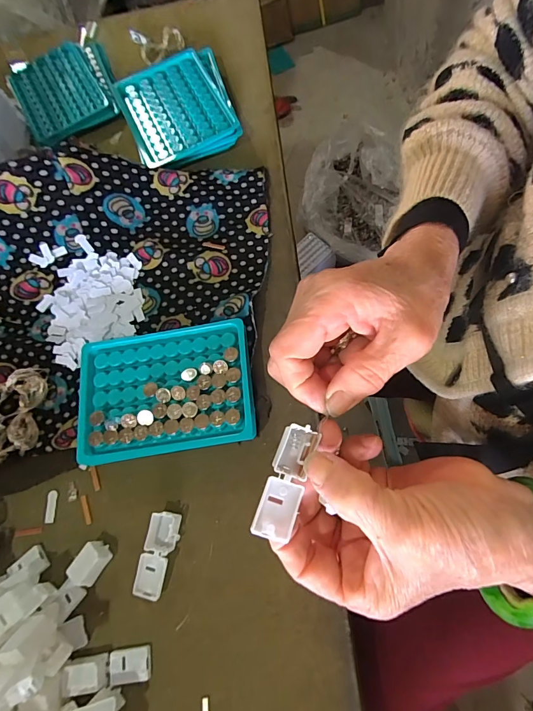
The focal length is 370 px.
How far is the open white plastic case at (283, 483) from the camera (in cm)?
18.8
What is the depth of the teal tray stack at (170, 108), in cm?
37.9
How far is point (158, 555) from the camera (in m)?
0.26
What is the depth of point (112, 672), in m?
0.24
